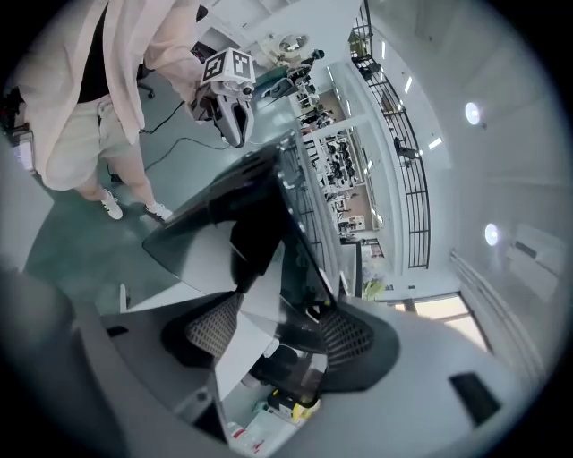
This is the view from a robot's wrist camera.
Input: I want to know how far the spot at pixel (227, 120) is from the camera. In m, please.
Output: Estimated at 0.206 metres.
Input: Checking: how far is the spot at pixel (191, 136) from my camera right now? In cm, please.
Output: 110.2 centimetres from the camera.
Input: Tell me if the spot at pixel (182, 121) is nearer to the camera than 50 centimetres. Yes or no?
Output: no
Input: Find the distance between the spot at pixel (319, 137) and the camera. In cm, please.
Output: Somewhere near 386.6 centimetres.
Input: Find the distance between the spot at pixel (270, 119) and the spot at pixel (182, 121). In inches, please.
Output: That's roughly 90.6 inches.
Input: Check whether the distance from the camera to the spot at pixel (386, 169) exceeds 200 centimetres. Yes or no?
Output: yes
